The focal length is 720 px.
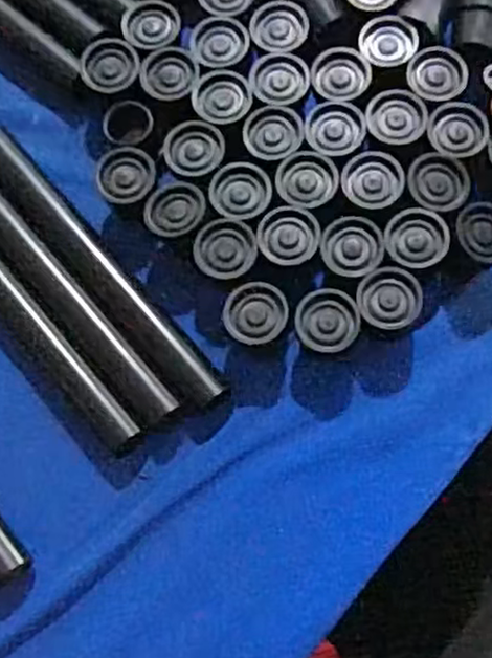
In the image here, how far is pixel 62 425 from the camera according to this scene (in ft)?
1.342

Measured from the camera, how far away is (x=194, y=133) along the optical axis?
1.410 feet

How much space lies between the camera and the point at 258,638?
37.8 cm

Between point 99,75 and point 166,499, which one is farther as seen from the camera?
point 99,75

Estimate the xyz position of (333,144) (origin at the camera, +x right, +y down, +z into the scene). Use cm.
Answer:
(5.1, -10.6, 42.0)

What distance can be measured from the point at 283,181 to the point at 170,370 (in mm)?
125

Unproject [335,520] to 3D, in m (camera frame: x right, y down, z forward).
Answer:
(0.051, 0.109, 0.396)

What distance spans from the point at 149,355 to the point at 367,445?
134 millimetres

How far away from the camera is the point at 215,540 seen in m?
0.392

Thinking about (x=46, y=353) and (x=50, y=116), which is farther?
(x=50, y=116)

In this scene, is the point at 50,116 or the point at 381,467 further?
the point at 50,116

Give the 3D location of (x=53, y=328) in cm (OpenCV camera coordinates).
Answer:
(-10.9, 0.1, 41.8)

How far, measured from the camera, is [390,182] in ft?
1.338

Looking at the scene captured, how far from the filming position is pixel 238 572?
0.388m

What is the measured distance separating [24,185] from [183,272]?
0.111 metres

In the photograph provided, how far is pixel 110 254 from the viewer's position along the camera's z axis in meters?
0.430

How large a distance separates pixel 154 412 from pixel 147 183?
13.1 centimetres

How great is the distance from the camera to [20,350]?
16.71 inches

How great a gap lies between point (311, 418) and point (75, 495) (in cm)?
13.8

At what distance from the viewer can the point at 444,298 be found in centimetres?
40.9

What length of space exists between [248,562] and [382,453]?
0.318ft
